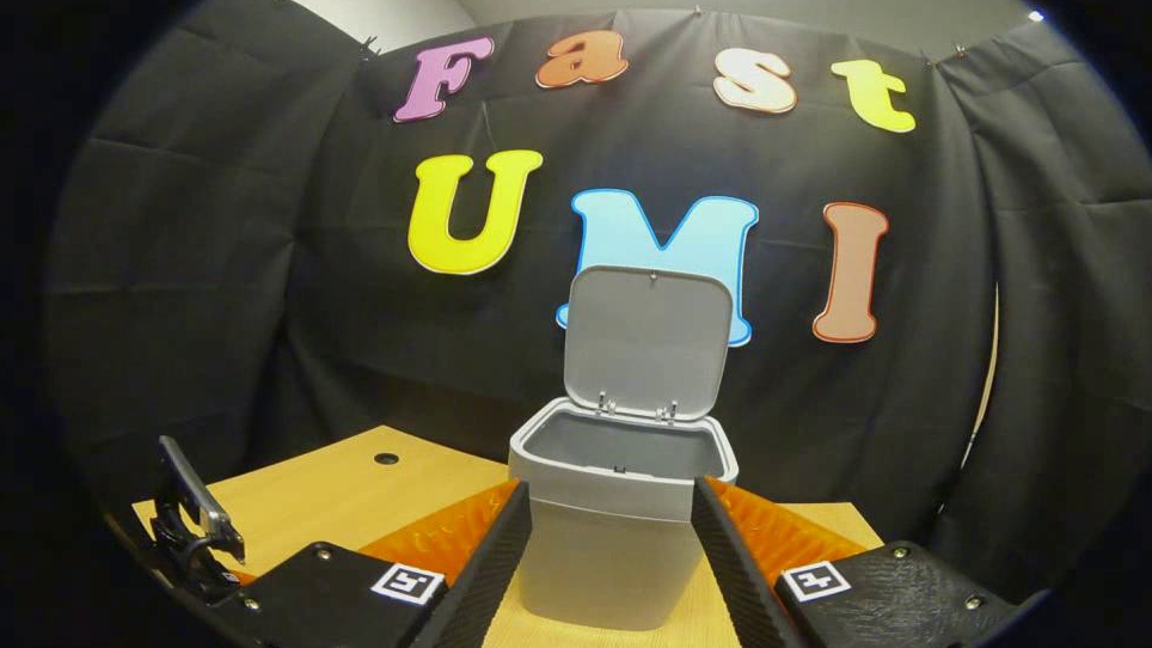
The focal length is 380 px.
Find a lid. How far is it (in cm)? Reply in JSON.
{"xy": [647, 336], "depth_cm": 42.0}
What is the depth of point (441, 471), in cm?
66.1
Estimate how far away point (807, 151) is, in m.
0.588
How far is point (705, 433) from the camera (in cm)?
40.8
